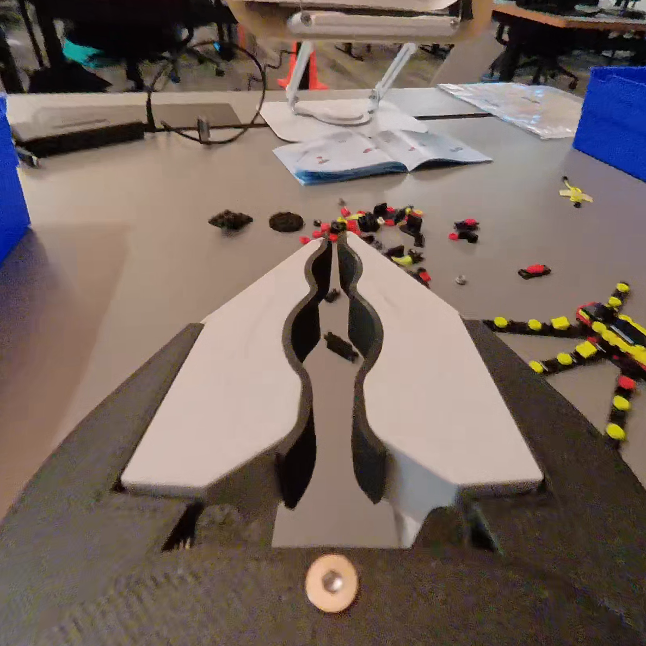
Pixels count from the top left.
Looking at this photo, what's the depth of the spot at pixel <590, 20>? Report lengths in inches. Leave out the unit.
76.8
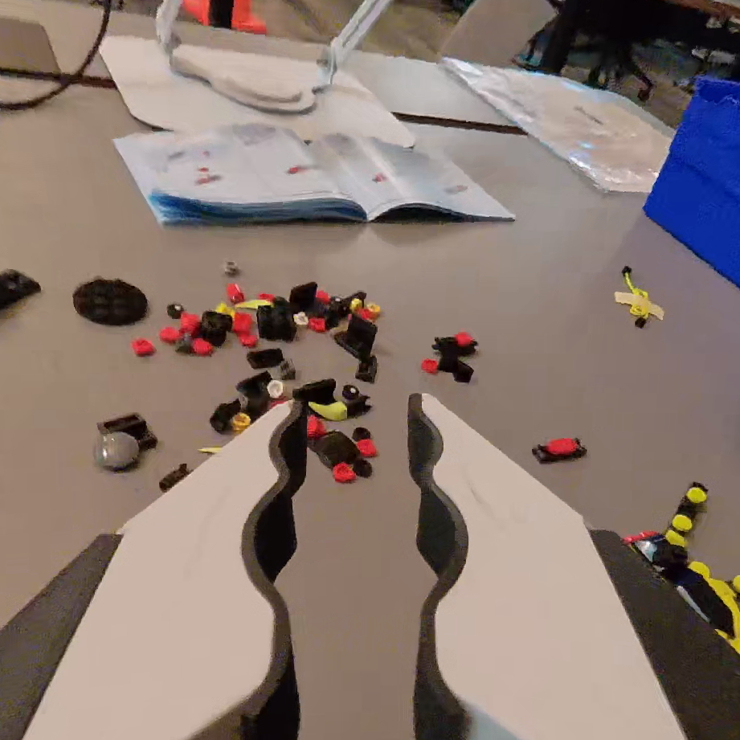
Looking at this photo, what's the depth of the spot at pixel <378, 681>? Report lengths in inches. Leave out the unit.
7.7
